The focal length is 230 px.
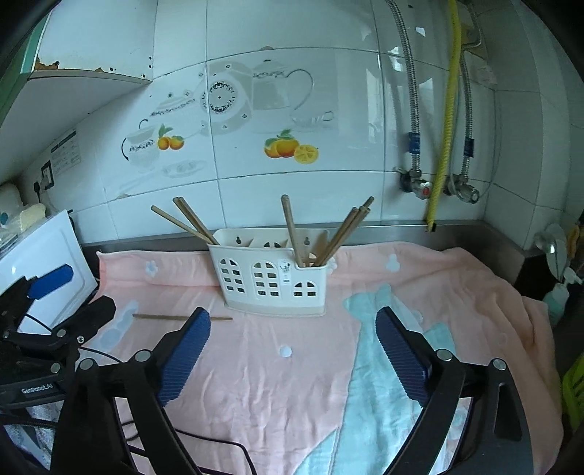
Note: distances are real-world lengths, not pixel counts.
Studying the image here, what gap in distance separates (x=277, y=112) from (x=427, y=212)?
0.381m

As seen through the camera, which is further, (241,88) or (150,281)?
(150,281)

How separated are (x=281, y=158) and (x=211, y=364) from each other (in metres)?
0.375

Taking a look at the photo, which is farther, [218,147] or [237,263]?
[218,147]

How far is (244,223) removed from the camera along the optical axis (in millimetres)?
462

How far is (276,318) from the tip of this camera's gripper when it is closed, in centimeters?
27.2

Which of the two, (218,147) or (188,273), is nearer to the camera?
(218,147)

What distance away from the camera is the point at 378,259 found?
45.3 cm

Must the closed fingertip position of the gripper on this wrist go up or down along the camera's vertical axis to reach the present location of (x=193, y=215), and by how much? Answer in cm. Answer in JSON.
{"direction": "up", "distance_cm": 8.7}

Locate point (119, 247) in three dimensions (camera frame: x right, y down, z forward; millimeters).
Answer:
(-460, -3, 470)

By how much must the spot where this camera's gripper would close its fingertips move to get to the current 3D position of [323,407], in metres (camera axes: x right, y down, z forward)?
(0.040, 0.170, 0.107)

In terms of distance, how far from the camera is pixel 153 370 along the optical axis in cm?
6.2

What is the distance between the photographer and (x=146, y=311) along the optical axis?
40.0cm

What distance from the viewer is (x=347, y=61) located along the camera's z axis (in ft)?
0.972

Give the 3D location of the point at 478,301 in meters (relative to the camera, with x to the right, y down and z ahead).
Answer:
(0.377, 0.107, 0.326)

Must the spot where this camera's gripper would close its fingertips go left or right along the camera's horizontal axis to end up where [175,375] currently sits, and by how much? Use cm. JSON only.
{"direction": "left", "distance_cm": 4.7}

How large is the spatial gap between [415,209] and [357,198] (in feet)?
0.470

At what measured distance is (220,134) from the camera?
369 mm

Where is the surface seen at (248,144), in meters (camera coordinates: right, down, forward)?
(-0.080, -0.192, 0.381)

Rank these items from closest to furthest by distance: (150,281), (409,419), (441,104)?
(409,419), (441,104), (150,281)

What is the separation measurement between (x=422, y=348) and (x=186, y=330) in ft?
0.328

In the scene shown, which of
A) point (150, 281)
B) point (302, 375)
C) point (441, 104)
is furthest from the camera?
point (150, 281)

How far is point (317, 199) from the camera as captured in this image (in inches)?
17.10

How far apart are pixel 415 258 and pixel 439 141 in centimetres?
26.2

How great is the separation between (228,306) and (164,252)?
7.97 inches

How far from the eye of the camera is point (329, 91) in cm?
33.0

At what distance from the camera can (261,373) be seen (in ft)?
0.945
